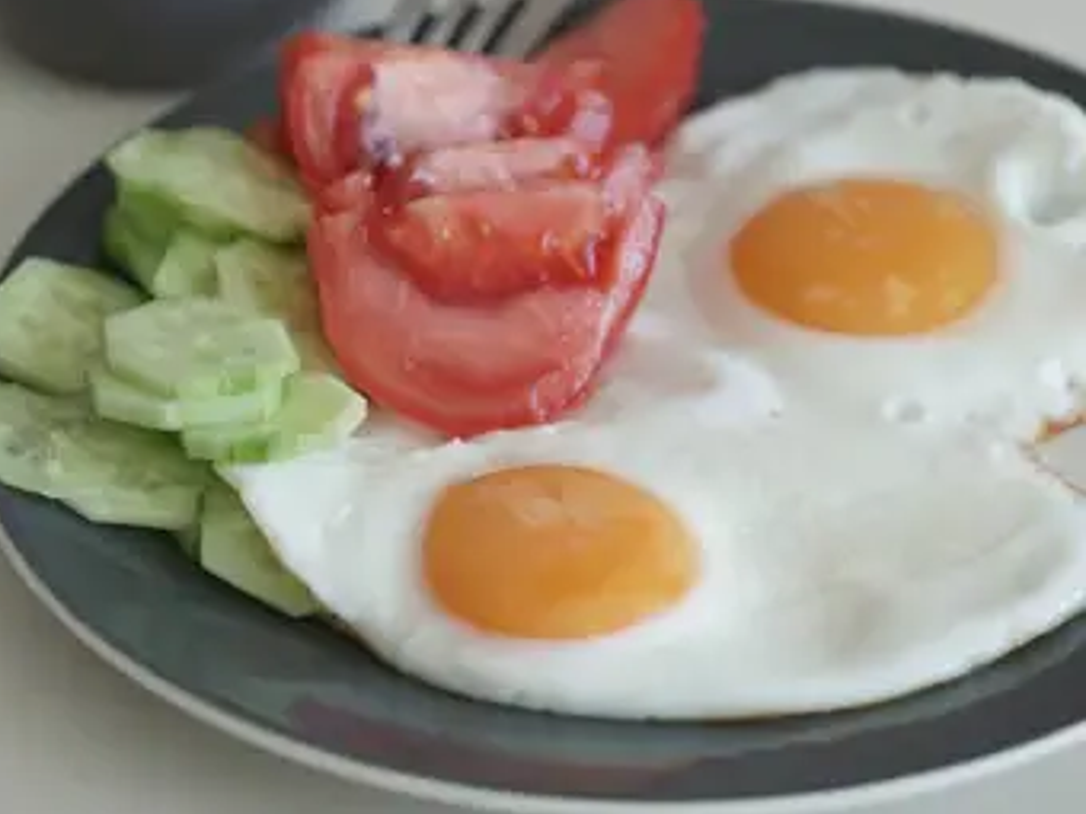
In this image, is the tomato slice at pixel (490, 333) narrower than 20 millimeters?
Nope.

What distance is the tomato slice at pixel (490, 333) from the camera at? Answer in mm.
723

